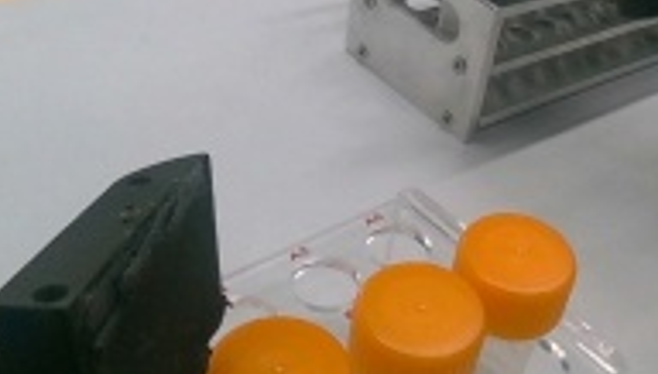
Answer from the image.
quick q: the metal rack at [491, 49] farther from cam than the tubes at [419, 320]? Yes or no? Yes.
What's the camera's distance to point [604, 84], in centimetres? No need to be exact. The camera is 42cm from point [604, 84].
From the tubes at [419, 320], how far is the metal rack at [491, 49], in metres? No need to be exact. My estimate is 0.24m.
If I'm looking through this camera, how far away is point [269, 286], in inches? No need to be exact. Roughly 7in from the viewpoint.
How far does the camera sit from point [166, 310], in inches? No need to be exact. It's roughly 3in from the lens.
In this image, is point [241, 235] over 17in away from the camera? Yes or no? No.
